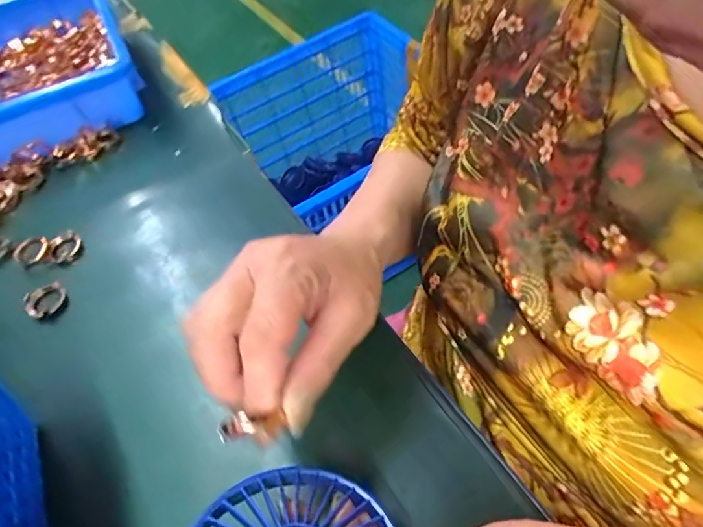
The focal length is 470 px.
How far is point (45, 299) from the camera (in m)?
0.34
